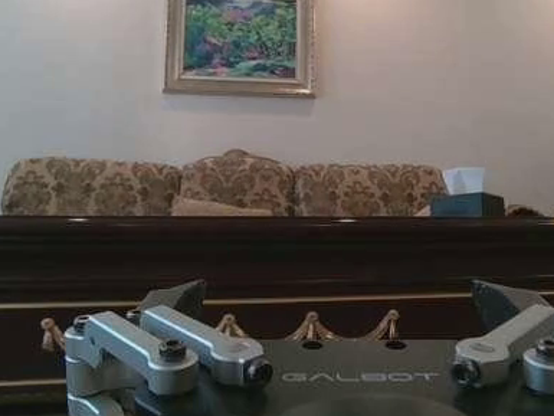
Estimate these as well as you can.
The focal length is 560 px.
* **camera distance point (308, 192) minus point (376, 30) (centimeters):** -45
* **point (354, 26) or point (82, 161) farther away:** point (354, 26)
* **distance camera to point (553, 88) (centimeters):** 315
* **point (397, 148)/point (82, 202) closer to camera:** point (82, 202)
